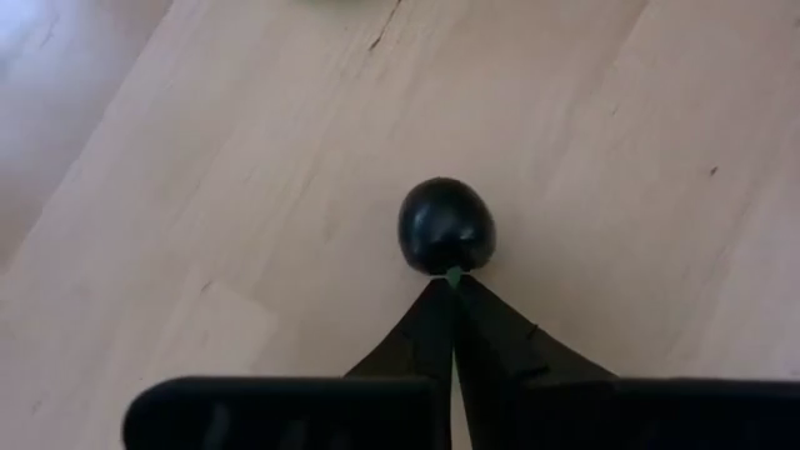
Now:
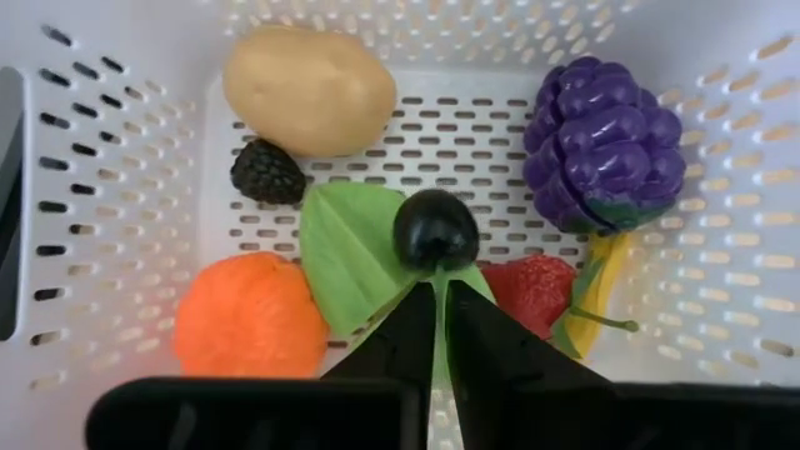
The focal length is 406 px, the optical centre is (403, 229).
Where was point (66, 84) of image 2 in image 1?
out of view
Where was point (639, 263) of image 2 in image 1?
out of view
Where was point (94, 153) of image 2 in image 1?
out of view
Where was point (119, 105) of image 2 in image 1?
out of view
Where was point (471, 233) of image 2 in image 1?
moved
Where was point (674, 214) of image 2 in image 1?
out of view
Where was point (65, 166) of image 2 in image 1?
out of view
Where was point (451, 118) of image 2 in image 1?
out of view
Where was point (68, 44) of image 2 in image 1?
out of view
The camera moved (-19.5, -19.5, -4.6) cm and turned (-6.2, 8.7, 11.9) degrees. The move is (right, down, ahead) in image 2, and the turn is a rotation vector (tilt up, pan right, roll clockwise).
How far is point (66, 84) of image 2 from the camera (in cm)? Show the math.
Match in image 1: out of view, so can't triangulate
Depth ≈ 10.5 cm
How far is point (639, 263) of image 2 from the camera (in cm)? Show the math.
Match in image 1: out of view, so can't triangulate
Depth ≈ 15.2 cm
